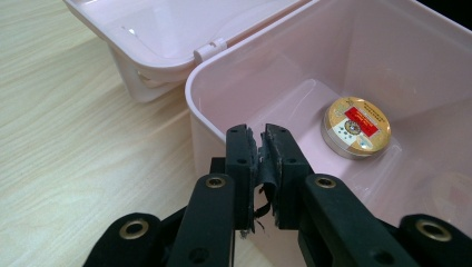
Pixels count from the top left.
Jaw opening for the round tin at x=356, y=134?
Maybe 6.7 centimeters.
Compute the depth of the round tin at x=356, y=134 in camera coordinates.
Its depth is about 25.3 centimeters.
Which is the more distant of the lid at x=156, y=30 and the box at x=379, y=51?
The box, I'd say.
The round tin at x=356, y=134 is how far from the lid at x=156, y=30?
Looks like 21.6 centimeters.
